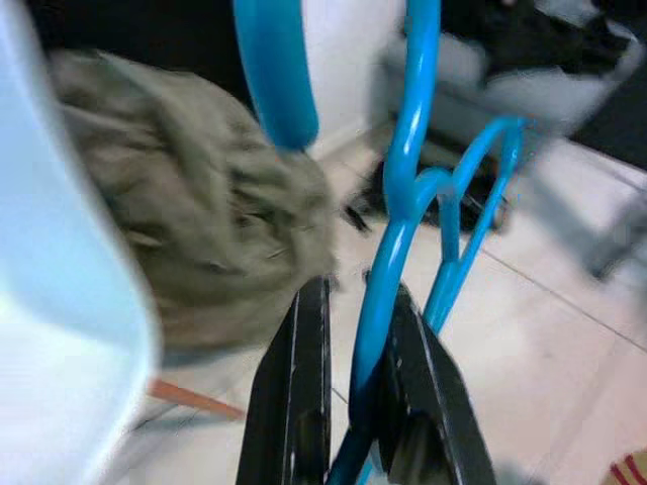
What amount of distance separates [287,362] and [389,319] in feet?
0.069

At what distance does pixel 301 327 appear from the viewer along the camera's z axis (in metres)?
0.080

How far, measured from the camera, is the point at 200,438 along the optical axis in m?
0.813

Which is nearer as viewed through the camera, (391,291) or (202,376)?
(391,291)

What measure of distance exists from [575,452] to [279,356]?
950mm

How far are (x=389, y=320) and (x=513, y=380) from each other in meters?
0.917

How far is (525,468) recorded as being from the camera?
0.770 metres

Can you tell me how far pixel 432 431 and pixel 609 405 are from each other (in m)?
1.013

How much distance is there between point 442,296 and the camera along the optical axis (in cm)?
13.9

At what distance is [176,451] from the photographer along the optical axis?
31.56 inches

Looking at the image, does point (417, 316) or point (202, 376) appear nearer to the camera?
point (417, 316)

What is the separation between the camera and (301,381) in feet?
0.228

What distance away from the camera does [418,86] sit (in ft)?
0.245

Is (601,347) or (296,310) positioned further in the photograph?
(601,347)

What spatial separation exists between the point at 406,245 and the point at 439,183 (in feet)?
0.075

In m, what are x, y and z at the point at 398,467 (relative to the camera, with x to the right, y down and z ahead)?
(0.013, 0.039, 0.071)

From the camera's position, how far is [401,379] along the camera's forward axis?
7.0cm

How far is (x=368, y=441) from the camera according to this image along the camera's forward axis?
0.080m

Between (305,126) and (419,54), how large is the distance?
2.6cm

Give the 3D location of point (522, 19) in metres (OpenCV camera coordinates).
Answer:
(0.483, -0.542, 0.988)

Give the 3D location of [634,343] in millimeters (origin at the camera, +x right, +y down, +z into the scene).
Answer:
(710, 232, 926)
